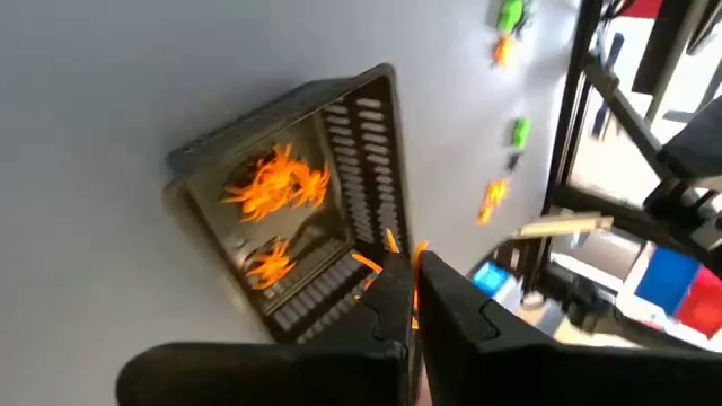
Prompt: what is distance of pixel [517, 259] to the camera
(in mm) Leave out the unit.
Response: 732

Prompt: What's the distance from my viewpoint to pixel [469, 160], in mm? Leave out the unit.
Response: 379

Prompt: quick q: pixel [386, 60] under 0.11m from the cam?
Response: no

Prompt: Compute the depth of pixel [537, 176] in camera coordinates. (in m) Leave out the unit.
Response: 0.556

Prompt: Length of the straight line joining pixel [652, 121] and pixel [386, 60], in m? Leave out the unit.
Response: 0.792

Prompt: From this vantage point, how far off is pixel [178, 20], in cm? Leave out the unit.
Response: 14.6

